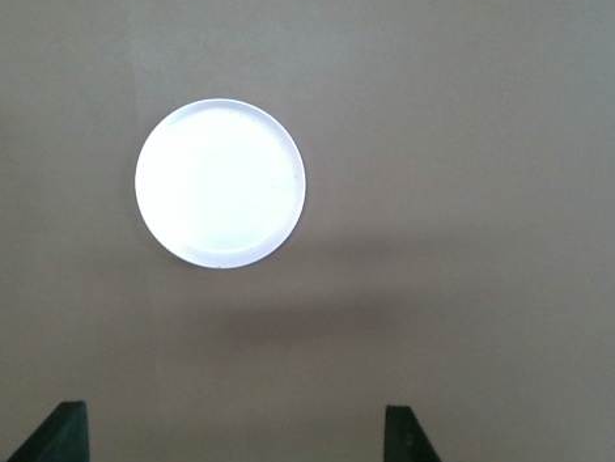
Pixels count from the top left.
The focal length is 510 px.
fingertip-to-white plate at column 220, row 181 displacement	Left by 4.5 cm, then up by 6.9 cm, then forward by 41.6 cm.
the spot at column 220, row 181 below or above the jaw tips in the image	Above.
